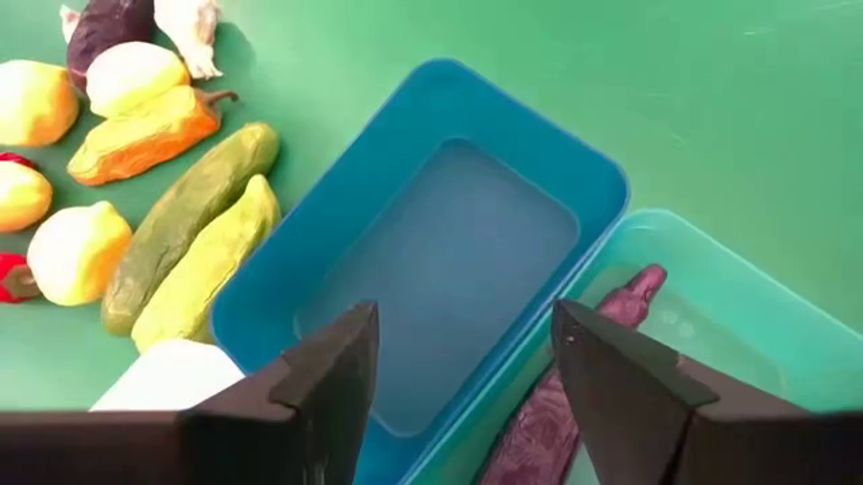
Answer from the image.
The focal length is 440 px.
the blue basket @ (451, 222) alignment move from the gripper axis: right 0.2 centimeters, then down 3.1 centimeters
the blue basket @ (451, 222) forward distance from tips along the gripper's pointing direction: 17.0 centimeters
